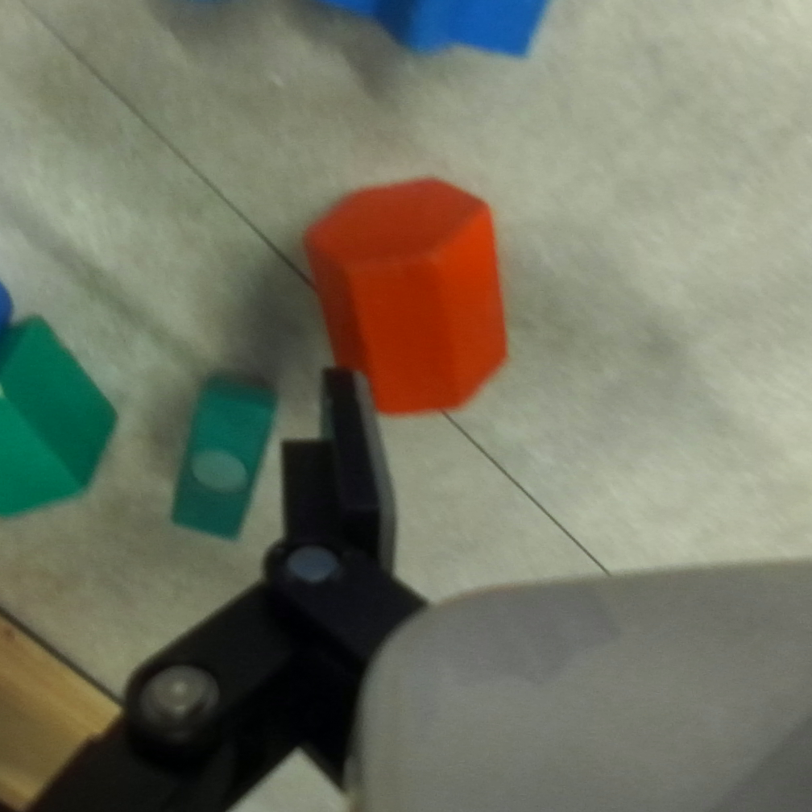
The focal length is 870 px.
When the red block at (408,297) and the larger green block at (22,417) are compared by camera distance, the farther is the larger green block.
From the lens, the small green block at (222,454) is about 23 cm away.
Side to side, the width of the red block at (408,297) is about 4 cm.
